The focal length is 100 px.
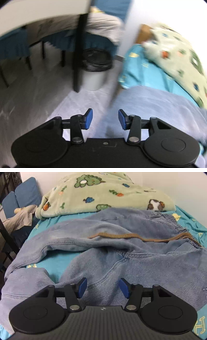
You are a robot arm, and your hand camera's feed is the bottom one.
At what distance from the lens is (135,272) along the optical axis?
0.560 feet

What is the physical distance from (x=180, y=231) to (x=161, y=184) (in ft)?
2.234

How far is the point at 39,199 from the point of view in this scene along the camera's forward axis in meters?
0.788

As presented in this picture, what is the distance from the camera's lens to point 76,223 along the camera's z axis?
32.9 centimetres

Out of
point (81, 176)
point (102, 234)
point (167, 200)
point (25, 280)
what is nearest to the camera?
point (25, 280)

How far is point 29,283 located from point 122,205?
1.497 ft

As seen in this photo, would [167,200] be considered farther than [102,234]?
Yes

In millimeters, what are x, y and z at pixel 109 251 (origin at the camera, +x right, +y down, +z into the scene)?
(12, -10, 222)

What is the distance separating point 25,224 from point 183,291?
3.233 ft

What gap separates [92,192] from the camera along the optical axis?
0.446m

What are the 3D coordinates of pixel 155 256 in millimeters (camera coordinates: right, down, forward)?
(102, 0, 173)

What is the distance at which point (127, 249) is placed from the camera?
7.87 inches

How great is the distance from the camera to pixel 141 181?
83.8 cm

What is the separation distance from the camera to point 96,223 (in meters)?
0.285

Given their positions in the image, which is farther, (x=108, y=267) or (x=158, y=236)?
(x=158, y=236)

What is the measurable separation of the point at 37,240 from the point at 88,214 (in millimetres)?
264

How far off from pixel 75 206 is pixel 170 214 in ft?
1.513

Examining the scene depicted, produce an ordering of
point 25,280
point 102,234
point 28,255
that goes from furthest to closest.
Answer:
1. point 28,255
2. point 102,234
3. point 25,280

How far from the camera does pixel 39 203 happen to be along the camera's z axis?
0.813 meters

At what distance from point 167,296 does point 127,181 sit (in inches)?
29.94

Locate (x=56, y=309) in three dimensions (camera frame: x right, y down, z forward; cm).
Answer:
(-3.1, 3.5, 5.0)

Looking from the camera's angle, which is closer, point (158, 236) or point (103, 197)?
point (158, 236)

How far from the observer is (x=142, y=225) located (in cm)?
28.9
